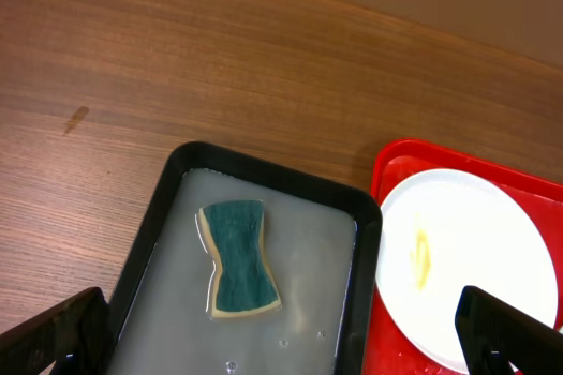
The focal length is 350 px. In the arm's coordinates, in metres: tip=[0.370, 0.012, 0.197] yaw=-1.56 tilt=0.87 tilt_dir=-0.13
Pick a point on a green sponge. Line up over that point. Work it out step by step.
Green sponge: at (243, 296)
Where the gripper would land: (238, 322)
Error right in the picture ≈ 0.001 m
Error up in the picture ≈ 0.018 m
Picture right, in the arm's axes = (cos(yaw), sin(yaw)) = (cos(-1.56), sin(-1.56)) = (0.011, -1.000)
Picture up, in the arm's axes = (-sin(yaw), cos(yaw)) = (1.000, 0.011)
Move = error right × picture right + error up × picture up = 0.001 × (0.011, -1.000) + 0.018 × (1.000, 0.011) = (0.018, -0.001) m
Goal = tip + move = (0.370, 0.012) + (0.018, -0.001) = (0.388, 0.011) m
Length of the move = √(0.018² + (-0.001)²) = 0.018 m
Lined up before moving (within 0.02 m)? 0.018 < 0.02, so yes
